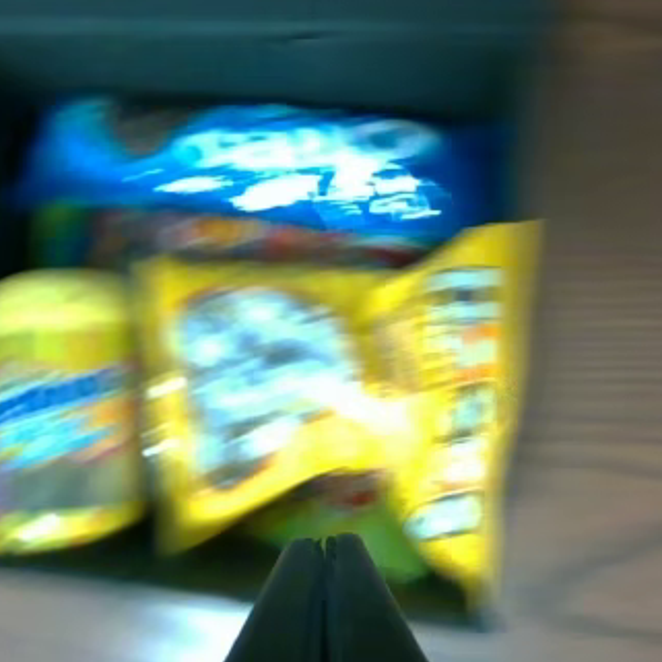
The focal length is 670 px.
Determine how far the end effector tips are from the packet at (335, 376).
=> Close to 5.3 in.
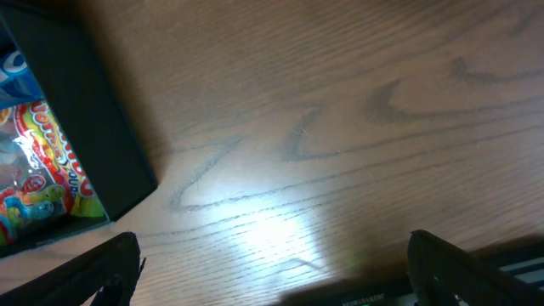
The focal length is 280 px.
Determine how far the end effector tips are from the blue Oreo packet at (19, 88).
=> Close to 11.2 in.
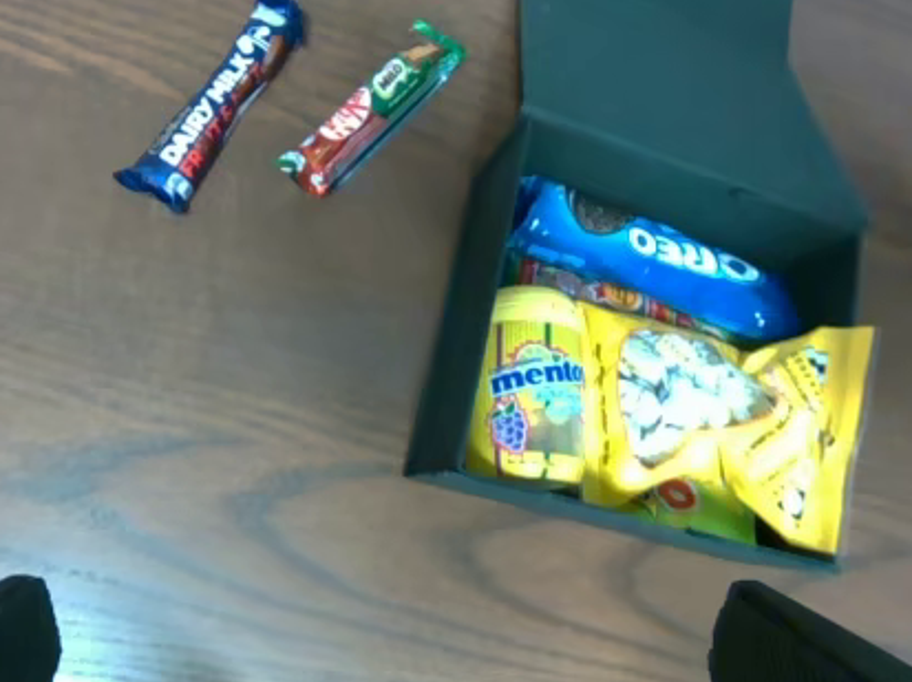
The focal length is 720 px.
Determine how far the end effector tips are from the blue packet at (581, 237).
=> Close to 12.6 in.
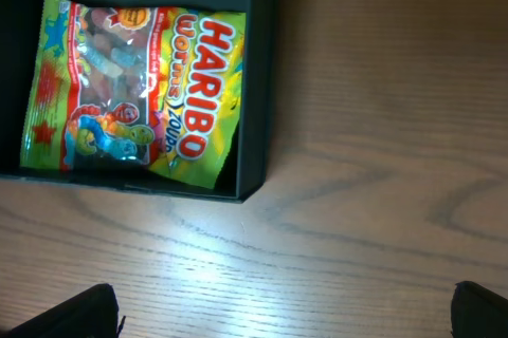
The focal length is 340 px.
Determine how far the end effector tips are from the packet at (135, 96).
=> Close to 9.2 in.
